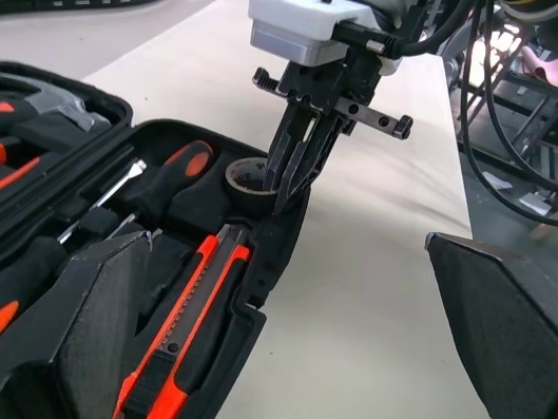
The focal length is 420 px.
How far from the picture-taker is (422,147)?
41.9 centimetres

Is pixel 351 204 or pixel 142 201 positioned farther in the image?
pixel 351 204

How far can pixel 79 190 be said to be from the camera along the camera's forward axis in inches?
9.70

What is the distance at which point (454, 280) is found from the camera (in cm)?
9.3

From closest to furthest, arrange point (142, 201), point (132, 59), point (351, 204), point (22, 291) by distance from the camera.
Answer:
point (22, 291)
point (142, 201)
point (351, 204)
point (132, 59)

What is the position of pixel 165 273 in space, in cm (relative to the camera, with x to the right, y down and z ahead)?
(-6.1, 3.5, 22.0)

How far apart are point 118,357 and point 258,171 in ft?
0.733

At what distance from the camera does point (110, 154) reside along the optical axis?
27.6 centimetres

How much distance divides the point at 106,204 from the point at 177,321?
0.314 feet

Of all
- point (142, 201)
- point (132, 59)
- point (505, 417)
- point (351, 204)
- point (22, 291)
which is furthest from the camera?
point (132, 59)

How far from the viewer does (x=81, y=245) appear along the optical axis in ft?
0.739

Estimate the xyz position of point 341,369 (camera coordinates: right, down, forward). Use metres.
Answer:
(0.033, 0.084, 0.217)

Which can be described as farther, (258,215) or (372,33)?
(258,215)

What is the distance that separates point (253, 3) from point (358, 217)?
164 mm

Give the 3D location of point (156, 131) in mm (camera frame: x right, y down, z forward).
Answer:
(-93, -59, 315)

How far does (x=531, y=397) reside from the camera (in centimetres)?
6.8

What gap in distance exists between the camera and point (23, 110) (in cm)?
29.0

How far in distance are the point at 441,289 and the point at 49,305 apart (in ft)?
0.268

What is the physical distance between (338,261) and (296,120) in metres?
0.094

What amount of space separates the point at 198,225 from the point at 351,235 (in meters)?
0.108

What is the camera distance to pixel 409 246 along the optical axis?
30.2 cm

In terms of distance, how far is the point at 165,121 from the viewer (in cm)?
31.8

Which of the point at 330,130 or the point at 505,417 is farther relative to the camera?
the point at 330,130
